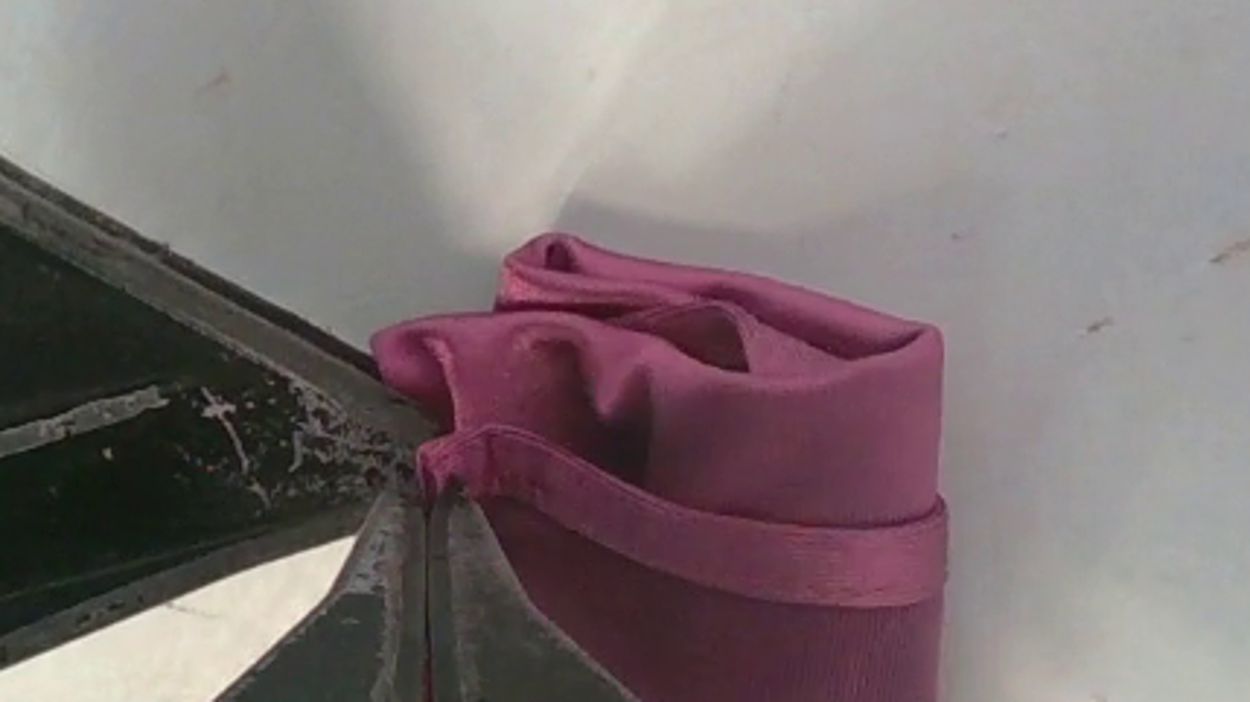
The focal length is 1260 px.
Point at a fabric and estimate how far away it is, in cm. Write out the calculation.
Location: (692, 409)
Edges: (420, 455), (945, 568)
Apparent span = √((945 - 420)² + (568 - 455)²) = 537 px
Real span ≈ 6.1 cm
Distance from the camera = focal length · real span / apparent span = 1260 · 6.1 / 537 = 14.3 cm
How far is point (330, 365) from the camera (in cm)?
15.9
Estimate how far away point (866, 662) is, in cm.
14.0
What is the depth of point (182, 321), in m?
0.150
